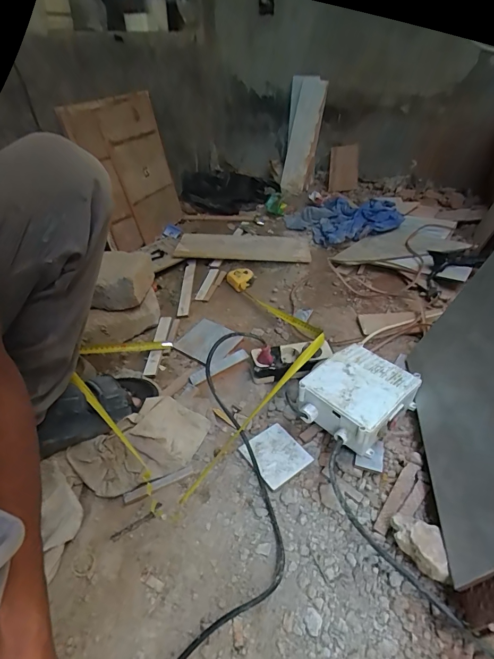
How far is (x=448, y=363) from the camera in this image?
605 millimetres

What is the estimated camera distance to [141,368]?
0.777 m

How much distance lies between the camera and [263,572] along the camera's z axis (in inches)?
18.18

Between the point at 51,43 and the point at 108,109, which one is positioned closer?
the point at 51,43

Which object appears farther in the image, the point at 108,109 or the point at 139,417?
the point at 108,109

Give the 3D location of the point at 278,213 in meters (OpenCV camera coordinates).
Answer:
(0.116, -0.426, 1.367)

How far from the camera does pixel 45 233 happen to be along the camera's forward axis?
1.244 feet

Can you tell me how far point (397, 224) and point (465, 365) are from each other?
2.504 feet

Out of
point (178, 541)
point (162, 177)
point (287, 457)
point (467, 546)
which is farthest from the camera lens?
point (162, 177)

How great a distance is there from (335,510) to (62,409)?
16.85 inches

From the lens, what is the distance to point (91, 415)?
585 millimetres

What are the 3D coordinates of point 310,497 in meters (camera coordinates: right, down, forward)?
(0.090, 0.239, 0.528)

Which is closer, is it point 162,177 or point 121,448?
point 121,448

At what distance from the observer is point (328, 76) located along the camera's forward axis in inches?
49.50

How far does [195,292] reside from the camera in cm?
97.6

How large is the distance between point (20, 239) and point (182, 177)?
1.212m

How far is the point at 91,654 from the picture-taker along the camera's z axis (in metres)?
0.407

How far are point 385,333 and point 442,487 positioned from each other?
0.357 m

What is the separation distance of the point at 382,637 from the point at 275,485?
204mm

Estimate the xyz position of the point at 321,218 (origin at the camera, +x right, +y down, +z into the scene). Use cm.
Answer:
(25.2, -37.8, 126.0)

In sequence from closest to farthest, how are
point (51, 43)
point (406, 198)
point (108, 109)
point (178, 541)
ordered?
point (178, 541)
point (51, 43)
point (108, 109)
point (406, 198)

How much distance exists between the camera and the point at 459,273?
94.9cm

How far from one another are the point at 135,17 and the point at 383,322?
114.3 centimetres
